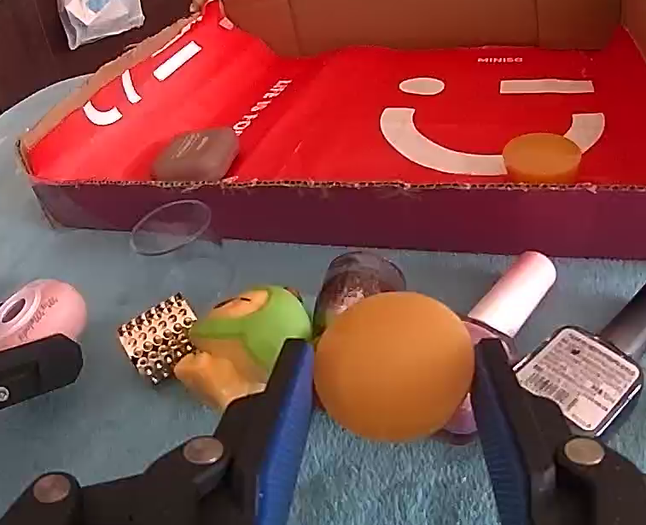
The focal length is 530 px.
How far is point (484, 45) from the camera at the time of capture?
0.382m

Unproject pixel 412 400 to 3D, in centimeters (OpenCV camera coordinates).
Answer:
(1.9, 3.0, 11.0)

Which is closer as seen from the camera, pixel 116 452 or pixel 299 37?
pixel 116 452

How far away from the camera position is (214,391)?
0.522 feet

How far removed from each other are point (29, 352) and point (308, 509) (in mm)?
105

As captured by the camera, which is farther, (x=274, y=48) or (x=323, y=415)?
(x=274, y=48)

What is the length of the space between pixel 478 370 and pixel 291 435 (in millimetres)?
43

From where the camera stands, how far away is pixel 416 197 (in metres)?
0.187

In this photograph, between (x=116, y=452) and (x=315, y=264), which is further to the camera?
(x=315, y=264)

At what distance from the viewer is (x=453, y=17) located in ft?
1.239

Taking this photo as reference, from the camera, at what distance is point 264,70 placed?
432mm

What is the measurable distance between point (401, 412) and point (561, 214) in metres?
0.106

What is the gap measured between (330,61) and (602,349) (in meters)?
0.336

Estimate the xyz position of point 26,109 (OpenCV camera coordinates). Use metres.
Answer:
(-0.386, -0.184, 0.574)

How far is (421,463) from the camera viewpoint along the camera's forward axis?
0.146 meters

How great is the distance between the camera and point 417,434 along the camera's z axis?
0.363ft

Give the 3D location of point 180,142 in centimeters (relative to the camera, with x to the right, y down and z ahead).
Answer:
(-8.9, -7.2, 30.8)

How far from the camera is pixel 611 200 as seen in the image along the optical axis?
15.9 centimetres

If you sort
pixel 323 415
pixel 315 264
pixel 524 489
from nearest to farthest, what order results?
pixel 524 489 < pixel 323 415 < pixel 315 264

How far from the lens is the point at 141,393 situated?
0.191 metres

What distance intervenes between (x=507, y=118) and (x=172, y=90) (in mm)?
248

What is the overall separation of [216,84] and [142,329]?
26.9cm

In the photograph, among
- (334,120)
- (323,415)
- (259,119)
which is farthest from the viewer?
(259,119)
